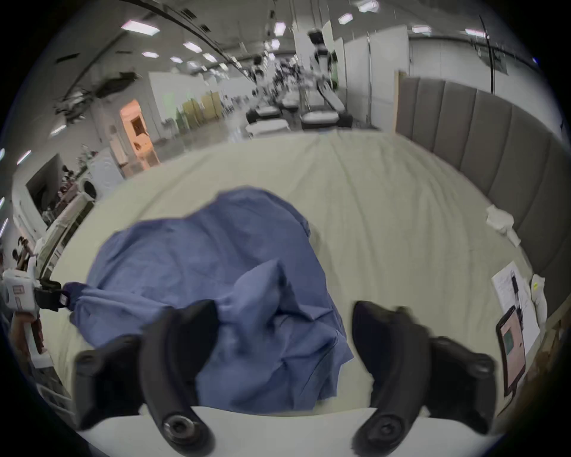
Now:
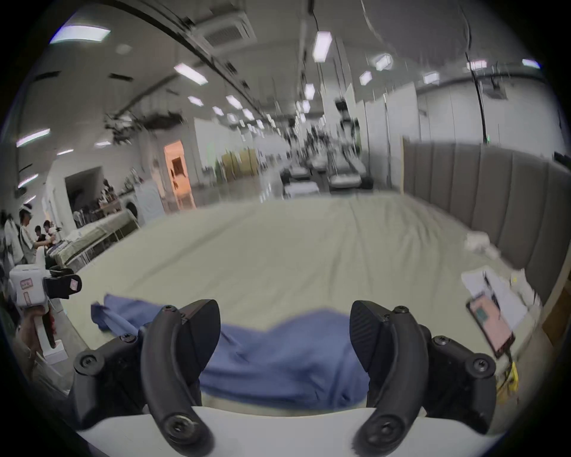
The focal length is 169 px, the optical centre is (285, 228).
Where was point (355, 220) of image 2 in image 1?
[342, 167]
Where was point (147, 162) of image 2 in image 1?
[103, 131]
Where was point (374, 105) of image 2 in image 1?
[354, 42]
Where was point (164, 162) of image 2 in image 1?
[122, 125]
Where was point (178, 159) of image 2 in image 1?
[137, 118]
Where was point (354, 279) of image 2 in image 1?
[352, 293]
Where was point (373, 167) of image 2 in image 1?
[351, 105]
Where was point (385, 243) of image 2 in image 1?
[395, 209]
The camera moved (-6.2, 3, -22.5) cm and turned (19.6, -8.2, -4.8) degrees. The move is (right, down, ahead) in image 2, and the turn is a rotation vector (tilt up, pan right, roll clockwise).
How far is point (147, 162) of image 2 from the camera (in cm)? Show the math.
In image 1: (103, 131)
Lens distortion: too large to triangulate
Depth ≈ 544.5 cm
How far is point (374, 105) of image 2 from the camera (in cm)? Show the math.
In image 1: (354, 42)
Lens distortion: too large to triangulate
Depth ≈ 267.1 cm
